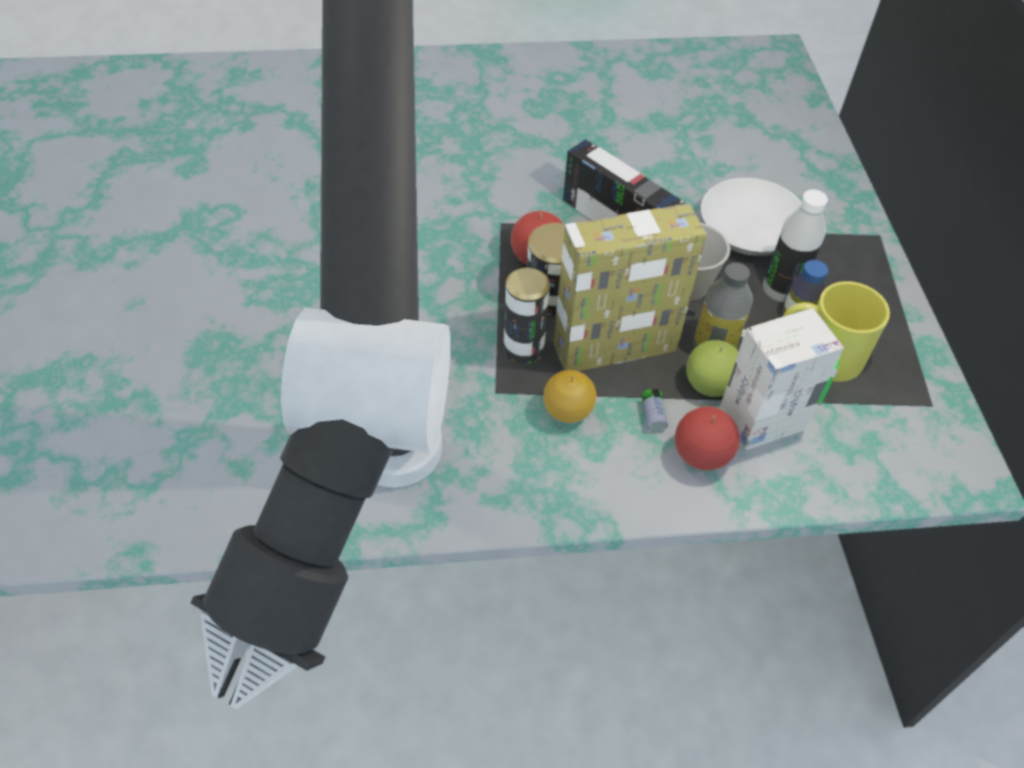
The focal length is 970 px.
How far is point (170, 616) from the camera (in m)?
1.914
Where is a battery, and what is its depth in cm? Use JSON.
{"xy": [654, 410], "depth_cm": 121.1}
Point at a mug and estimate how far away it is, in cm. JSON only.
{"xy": [854, 315], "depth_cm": 128.8}
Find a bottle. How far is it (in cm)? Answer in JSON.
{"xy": [796, 245], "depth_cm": 127.9}
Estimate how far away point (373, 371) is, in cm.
59.4
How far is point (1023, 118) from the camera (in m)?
1.354
